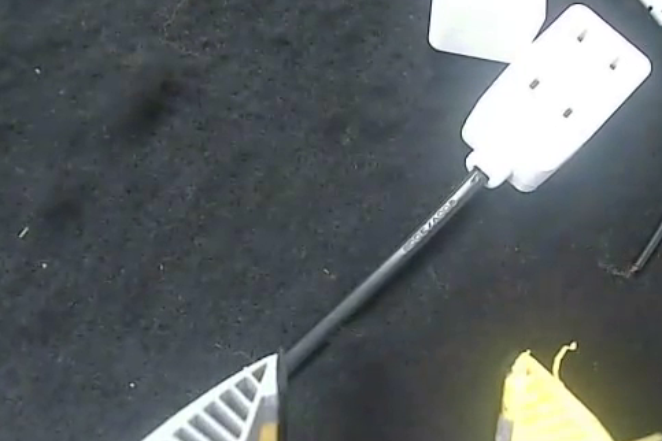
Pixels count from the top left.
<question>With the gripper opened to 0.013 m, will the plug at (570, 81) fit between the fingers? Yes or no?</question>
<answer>No.</answer>
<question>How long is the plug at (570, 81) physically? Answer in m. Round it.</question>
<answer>0.05 m.</answer>
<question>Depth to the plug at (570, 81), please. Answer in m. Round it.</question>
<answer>0.17 m.</answer>
